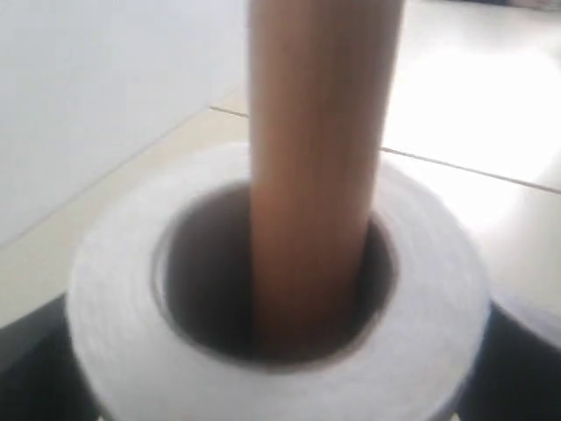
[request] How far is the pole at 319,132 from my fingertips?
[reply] Distance is 6.8 centimetres.
